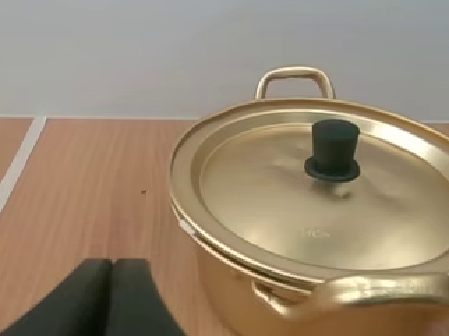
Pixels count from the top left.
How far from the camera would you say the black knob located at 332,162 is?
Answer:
26.9 centimeters
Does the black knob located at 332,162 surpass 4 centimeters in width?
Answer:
no
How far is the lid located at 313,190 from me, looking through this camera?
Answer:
26.6 centimeters
